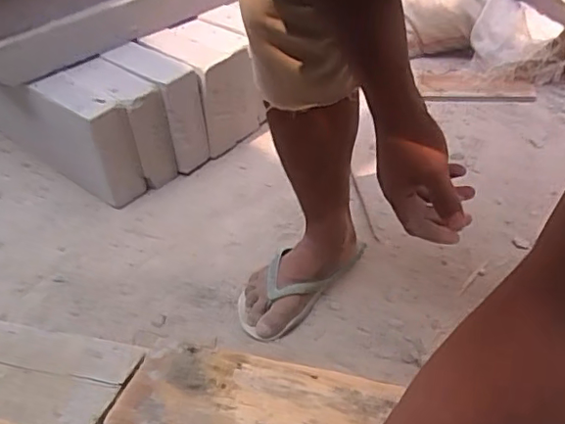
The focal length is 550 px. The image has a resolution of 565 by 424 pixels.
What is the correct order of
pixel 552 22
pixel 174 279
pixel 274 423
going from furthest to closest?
1. pixel 552 22
2. pixel 174 279
3. pixel 274 423

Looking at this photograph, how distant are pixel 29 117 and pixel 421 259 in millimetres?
796

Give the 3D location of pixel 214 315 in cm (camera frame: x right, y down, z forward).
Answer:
(-10.7, 16.6, 85.6)

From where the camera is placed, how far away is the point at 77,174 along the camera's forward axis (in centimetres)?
107.3

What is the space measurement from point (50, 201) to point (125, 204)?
0.16 m

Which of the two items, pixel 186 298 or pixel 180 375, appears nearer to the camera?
pixel 180 375

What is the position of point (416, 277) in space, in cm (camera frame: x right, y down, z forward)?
(22.4, 11.2, 91.7)

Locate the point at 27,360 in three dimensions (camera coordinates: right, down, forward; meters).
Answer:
(-0.335, 0.196, 0.693)

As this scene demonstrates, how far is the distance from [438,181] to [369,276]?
0.42 m

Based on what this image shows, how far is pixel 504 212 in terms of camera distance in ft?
3.36

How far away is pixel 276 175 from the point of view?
3.677ft

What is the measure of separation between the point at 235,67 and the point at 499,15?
614 mm

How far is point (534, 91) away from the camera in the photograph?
4.178ft

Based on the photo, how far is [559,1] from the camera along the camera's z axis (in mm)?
1283

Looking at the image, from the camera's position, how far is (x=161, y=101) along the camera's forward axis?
1.01 m

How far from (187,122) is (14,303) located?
0.46 m

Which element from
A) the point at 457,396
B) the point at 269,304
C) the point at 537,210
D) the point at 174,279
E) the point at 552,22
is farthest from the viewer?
the point at 552,22

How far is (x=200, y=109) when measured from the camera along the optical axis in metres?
1.08

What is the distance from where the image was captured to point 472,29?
4.407 ft

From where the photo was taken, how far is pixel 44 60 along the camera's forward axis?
1012 millimetres

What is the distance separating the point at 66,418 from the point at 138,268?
35.1 cm

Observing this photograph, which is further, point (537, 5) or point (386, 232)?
point (537, 5)

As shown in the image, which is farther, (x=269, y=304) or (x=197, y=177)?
(x=197, y=177)
